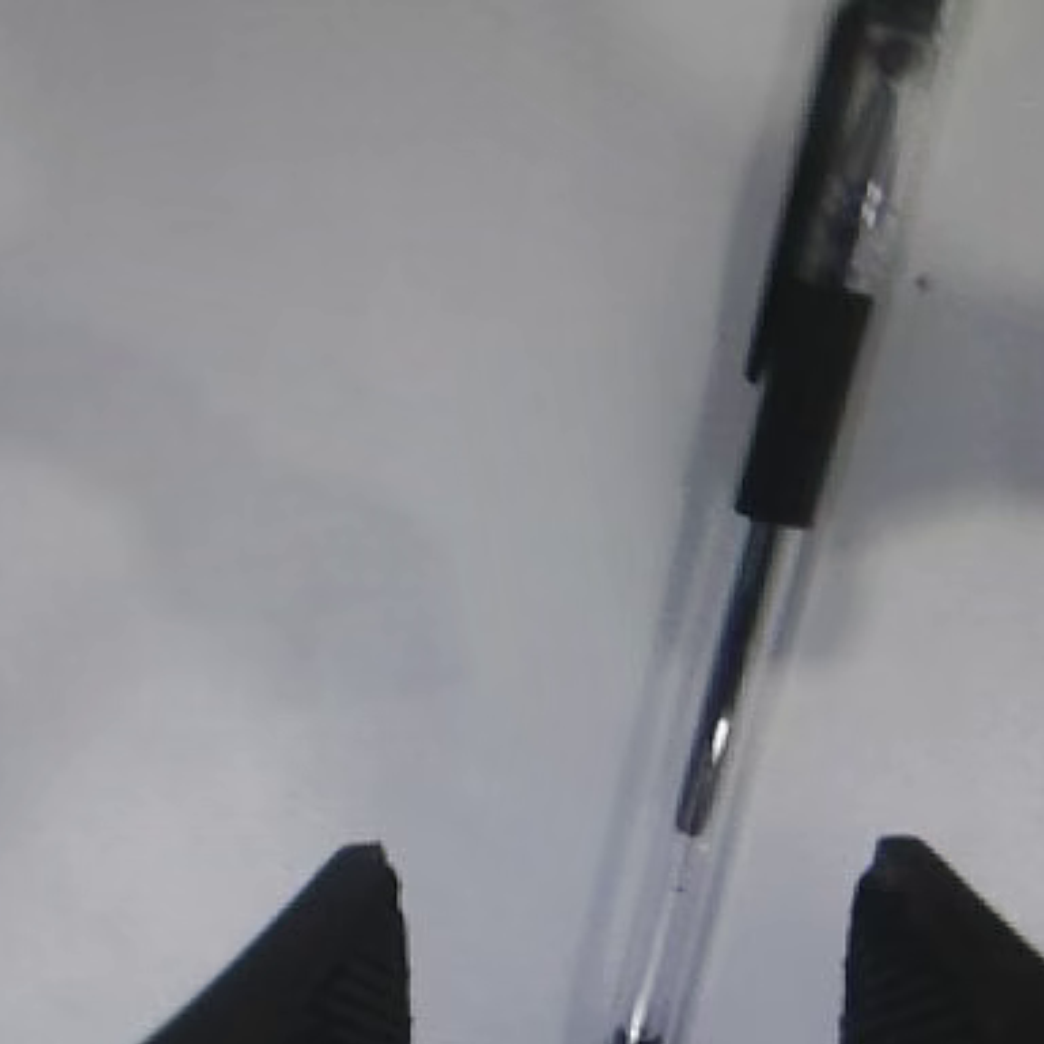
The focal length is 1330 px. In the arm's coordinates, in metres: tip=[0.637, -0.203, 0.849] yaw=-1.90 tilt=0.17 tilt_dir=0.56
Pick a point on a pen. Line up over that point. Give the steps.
Pen: at (833, 265)
Spot straight below the gripper: (669, 651)
Error right in the image: about 0.019 m
Error up in the image: about 0.050 m
Image right, in the arm's axes = (cos(yaw), sin(yaw)) = (cos(-1.90), sin(-1.90)) = (-0.323, -0.946)
Image up, in the arm's axes = (-sin(yaw), cos(yaw)) = (0.946, -0.323)
Move = error right * image right + error up * image up = 0.019 * (-0.323, -0.946) + 0.050 * (0.946, -0.323) = (0.041, -0.034) m
Goal = tip + move = (0.637, -0.203) + (0.041, -0.034) = (0.678, -0.237) m
Length of the move = sqrt(0.041^2 + (-0.034)^2) = 0.053 m
Lined up before the move (within 0.02 m)? 0.053 >= 0.02, so no
